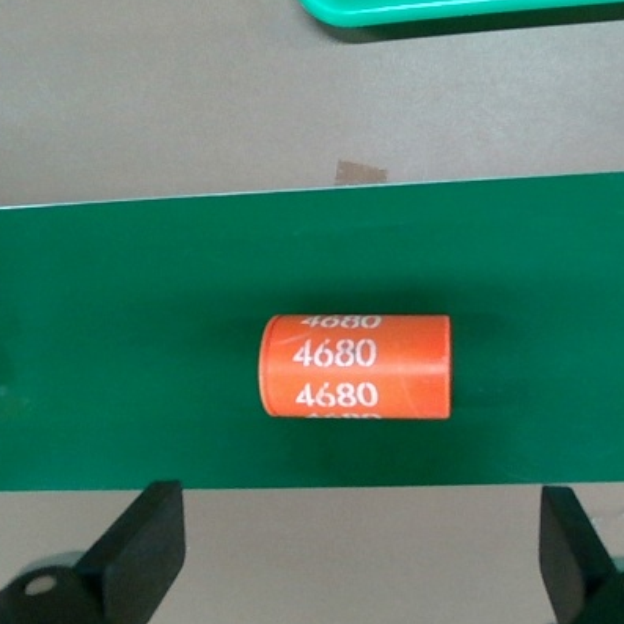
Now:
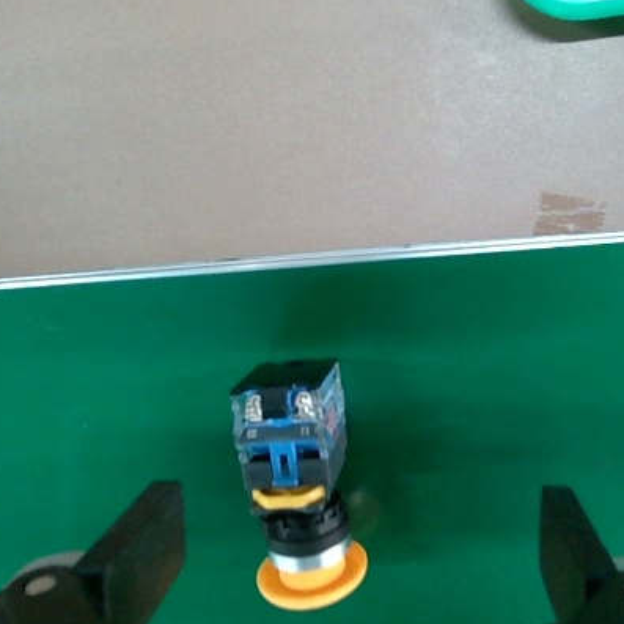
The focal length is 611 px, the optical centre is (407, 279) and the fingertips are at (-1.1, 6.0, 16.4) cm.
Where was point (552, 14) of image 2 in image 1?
[327, 23]
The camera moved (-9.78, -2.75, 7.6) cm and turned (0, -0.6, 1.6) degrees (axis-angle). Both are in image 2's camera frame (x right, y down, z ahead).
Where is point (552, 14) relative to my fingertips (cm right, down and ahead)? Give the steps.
Same point in image 1: (327, 23)
Lens distortion: small
Without the rotation = (327, 23) rotated by (0, 0.6, -1.6) degrees = (326, 26)
Shift in x = 326 - 552 = -226 px
Pixels from centre = 326 - 407 = -81 px
Depth = (focal length * move right - pixels from centre * move ahead) / shift = (611 * (-9.78) - (-81) * 7.6) / (-226) = (-5975.58 - (-615.6)) / (-226) = -5359.98 / (-226) = 23.7 cm
Right of the camera = (x - centre x) * depth / focal length = (552 - 407) * 23.7 / 611 = 5.6 cm
Down from the camera = (y - centre y) * depth / focal length = (14 - 279) * 23.7 / 611 = -10.3 cm
Offset = (right, down, depth) - fingertips = (5.6, -10.3, 23.7) - (-1.1, 6.0, 16.4) = (6.7, -16.3, 7.3) cm
Between the fingers? no
